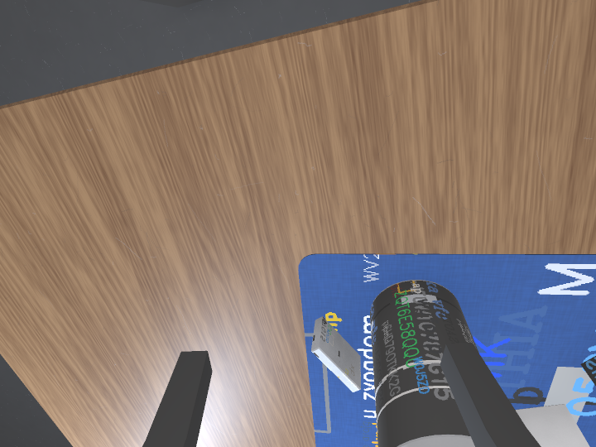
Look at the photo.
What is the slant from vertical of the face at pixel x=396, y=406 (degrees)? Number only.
0
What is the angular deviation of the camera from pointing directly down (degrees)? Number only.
28
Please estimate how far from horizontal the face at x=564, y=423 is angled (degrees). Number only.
90
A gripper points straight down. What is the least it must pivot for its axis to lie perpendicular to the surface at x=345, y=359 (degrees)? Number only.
90
